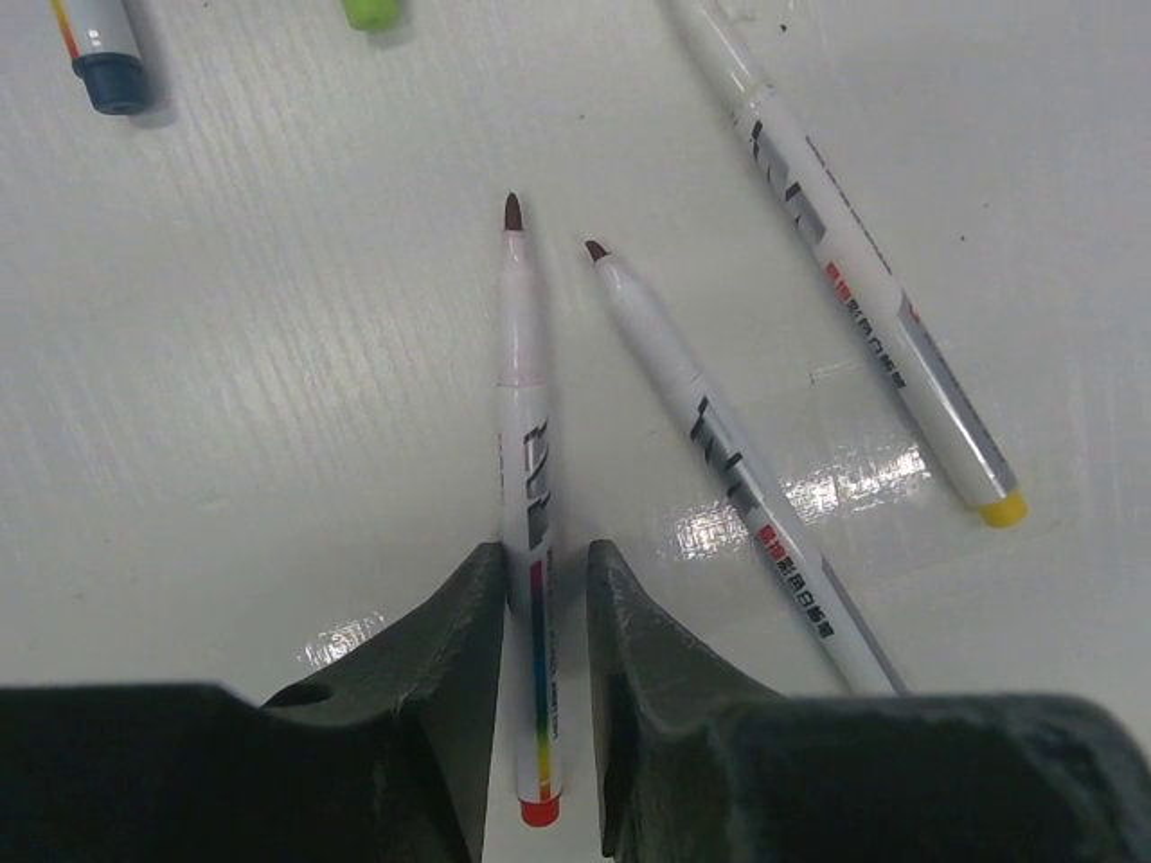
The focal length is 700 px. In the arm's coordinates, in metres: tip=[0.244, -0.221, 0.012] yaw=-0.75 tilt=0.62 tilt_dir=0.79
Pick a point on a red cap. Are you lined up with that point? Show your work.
Red cap: pixel (536, 813)
Spot straight below the gripper: (545, 555)
Offset right in the image ≈ -0.003 m
Offset up in the image ≈ -0.059 m
Image right, in the arm's axes = (cos(yaw), sin(yaw)) = (cos(-0.75), sin(-0.75)) = (0.732, -0.682)
Image up, in the arm's axes = (-sin(yaw), cos(yaw)) = (0.682, 0.732)
Move = offset right × image right + offset up × image up = -0.003 × (0.732, -0.682) + (-0.059) × (0.682, 0.732) = (-0.042, -0.041) m
Goal = tip + move = (0.244, -0.221) + (-0.042, -0.041) = (0.202, -0.262) m
Distance to move = √((-0.042)² + (-0.041)²) = 0.059 m
Lined up (within 0.02 m)? 0.059 ≥ 0.02, so no
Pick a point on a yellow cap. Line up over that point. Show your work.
Yellow cap: pixel (1004, 513)
Spot straight below the gripper: (545, 555)
Offset right in the image ≈ 0.094 m
Offset up in the image ≈ 0.010 m
Image right, in the arm's axes = (cos(yaw), sin(yaw)) = (cos(-0.75), sin(-0.75)) = (0.732, -0.682)
Image up, in the arm's axes = (-sin(yaw), cos(yaw)) = (0.682, 0.732)
Move = offset right × image right + offset up × image up = 0.094 × (0.732, -0.682) + 0.010 × (0.682, 0.732) = (0.076, -0.057) m
Goal = tip + move = (0.244, -0.221) + (0.076, -0.057) = (0.320, -0.278) m
Distance to move = √(0.076² + (-0.057)²) = 0.095 m
Lined up to begin with (within 0.02 m)? 0.095 ≥ 0.02, so no
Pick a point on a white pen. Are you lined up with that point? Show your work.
White pen: pixel (788, 160)
Spot straight below the gripper: (545, 555)
Offset right in the image ≈ 0.045 m
Offset up in the image ≈ 0.078 m
Image right, in the arm's axes = (cos(yaw), sin(yaw)) = (cos(-0.75), sin(-0.75)) = (0.732, -0.682)
Image up, in the arm's axes = (-sin(yaw), cos(yaw)) = (0.682, 0.732)
Move = offset right × image right + offset up × image up = 0.045 × (0.732, -0.682) + 0.078 × (0.682, 0.732) = (0.086, 0.026) m
Goal = tip + move = (0.244, -0.221) + (0.086, 0.026) = (0.330, -0.195) m
Distance to move = √(0.086² + 0.026²) = 0.090 m
Lined up (within 0.02 m)? 0.090 ≥ 0.02, so no
